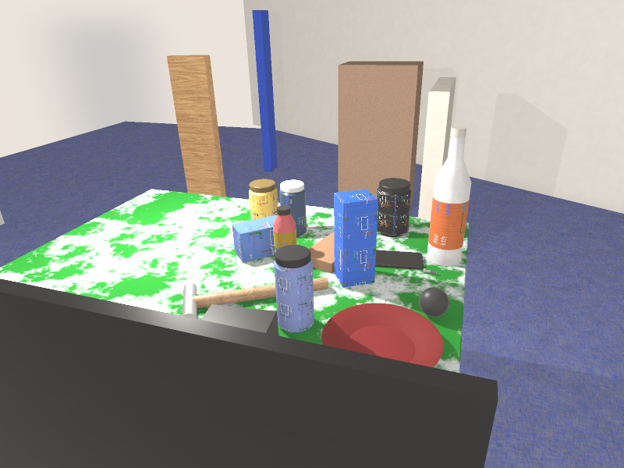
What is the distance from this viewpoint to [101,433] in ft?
1.696

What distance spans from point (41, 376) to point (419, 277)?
70.5cm

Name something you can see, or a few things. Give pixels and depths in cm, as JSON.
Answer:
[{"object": "jar", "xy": [393, 207], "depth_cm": 109.3}, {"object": "ball", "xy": [434, 302], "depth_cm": 79.6}, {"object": "bottle", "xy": [450, 204], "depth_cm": 93.4}, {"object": "hammer", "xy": [232, 296], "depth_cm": 86.8}]

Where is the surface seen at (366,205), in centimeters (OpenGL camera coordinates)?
(10.5, 5.5, -85.7)

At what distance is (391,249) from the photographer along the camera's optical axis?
1072 millimetres

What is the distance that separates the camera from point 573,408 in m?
1.546

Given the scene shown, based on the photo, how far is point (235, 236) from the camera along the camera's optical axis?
3.407ft

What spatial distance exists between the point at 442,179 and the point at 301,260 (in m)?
0.387

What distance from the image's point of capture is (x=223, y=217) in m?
1.280

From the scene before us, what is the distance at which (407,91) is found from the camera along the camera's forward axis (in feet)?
8.978

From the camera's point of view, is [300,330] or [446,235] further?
[446,235]

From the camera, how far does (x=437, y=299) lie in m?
0.796

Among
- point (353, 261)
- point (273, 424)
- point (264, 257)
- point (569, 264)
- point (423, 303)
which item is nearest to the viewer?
point (273, 424)

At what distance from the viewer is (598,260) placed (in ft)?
8.093

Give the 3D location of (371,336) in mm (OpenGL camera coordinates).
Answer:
(104, -179, -773)

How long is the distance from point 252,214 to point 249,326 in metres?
0.485

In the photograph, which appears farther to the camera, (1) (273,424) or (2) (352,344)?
(2) (352,344)

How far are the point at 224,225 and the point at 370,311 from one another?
0.561 m
